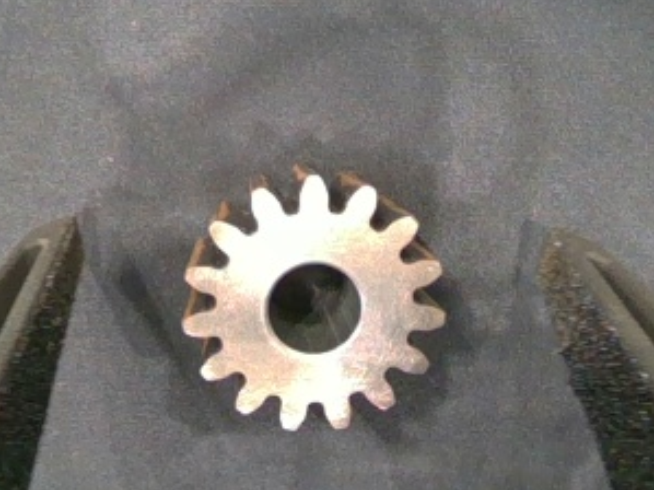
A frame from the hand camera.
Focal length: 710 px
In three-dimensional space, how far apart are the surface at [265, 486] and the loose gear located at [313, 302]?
44 millimeters
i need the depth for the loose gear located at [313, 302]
128 millimeters
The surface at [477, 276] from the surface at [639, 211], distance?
33 millimeters
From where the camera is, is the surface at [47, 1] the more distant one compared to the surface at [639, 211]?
No
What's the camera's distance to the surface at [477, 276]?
141 millimeters
